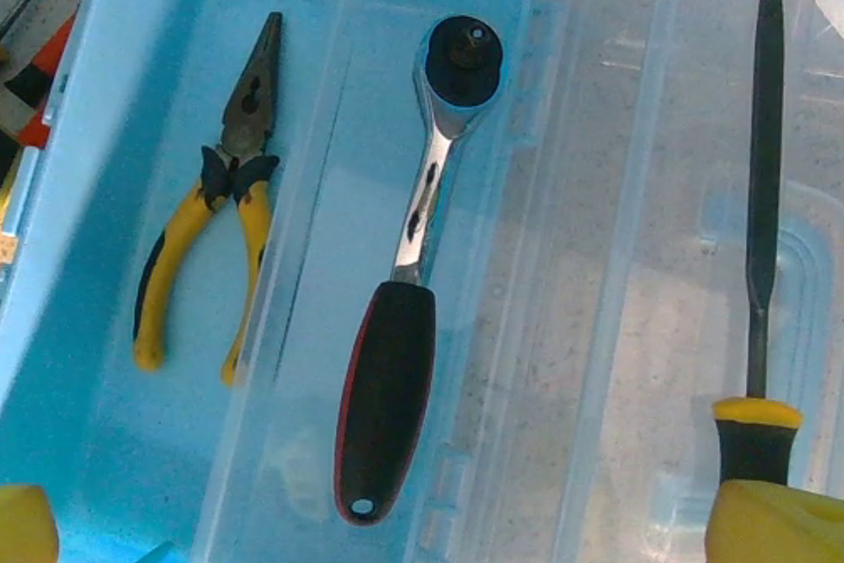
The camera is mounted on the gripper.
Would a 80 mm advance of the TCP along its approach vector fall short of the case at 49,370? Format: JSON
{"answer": true}

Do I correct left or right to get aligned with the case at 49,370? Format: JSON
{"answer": "left"}

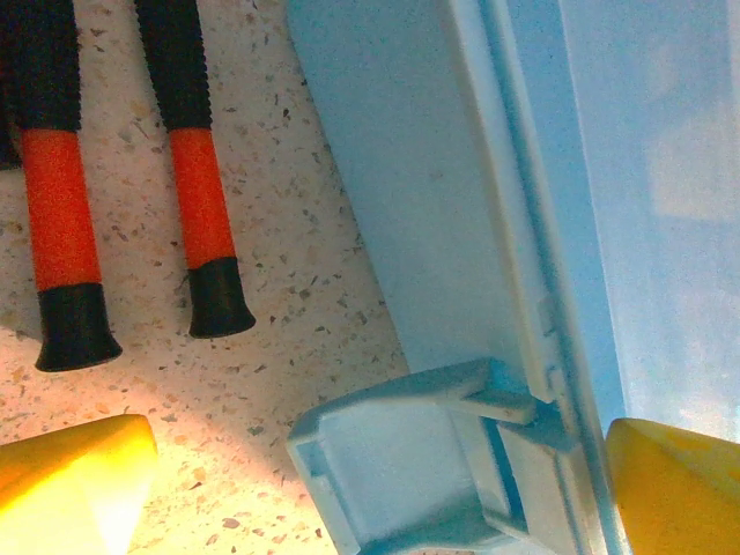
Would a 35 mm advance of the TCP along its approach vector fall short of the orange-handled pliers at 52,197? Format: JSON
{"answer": false}

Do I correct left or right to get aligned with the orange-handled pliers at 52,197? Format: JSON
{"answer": "left"}

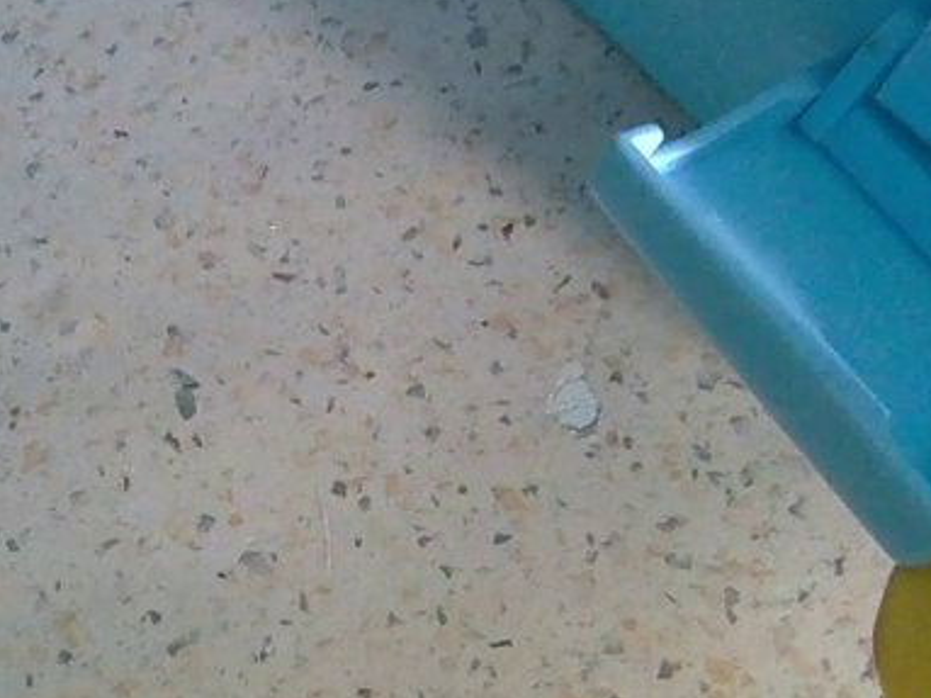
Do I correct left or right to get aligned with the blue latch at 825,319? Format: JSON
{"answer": "right"}

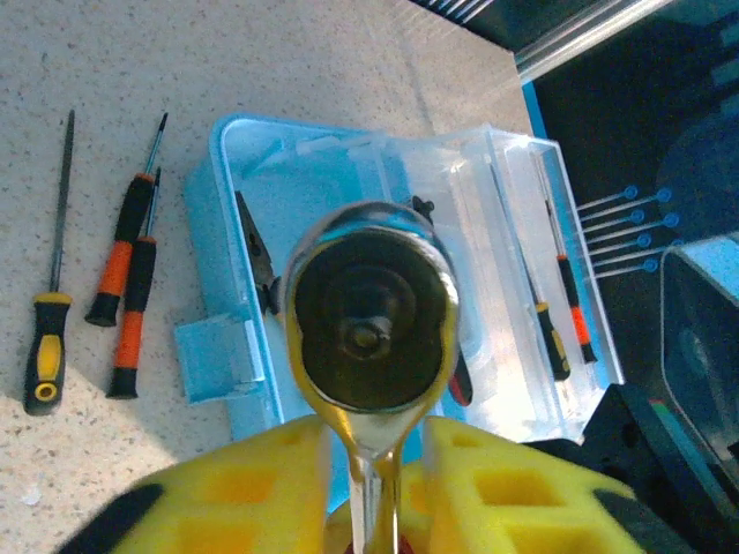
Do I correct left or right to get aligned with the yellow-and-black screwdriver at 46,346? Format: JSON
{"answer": "left"}

